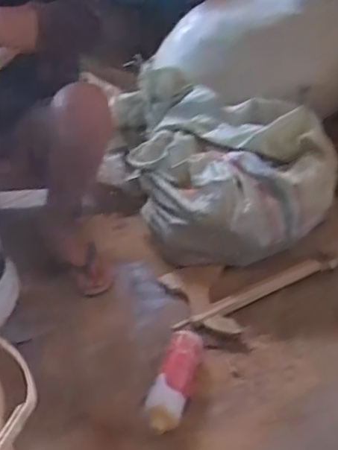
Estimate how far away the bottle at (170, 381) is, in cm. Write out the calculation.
Endpoints: (190, 330), (155, 431)
Real span ≈ 19.7 cm
Apparent span = √((190 - 155)² + (431 - 330)²) = 107 px
Focal length ≈ 530 px
Depth = focal length · real span / apparent span = 530 · 19.7 / 107 = 97.6 cm
